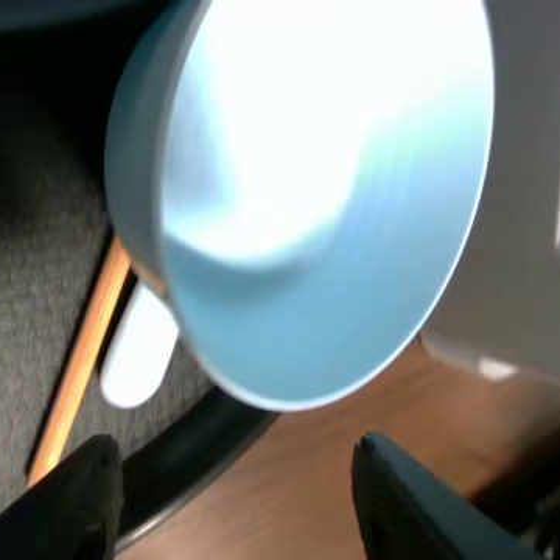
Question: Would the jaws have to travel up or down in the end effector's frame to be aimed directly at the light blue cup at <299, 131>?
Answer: up

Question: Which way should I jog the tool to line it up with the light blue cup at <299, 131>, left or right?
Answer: right

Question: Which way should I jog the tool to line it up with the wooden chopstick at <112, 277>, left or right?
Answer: left

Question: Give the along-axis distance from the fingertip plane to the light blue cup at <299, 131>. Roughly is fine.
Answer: 10 cm

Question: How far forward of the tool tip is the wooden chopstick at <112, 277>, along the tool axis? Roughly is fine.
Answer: 6 cm

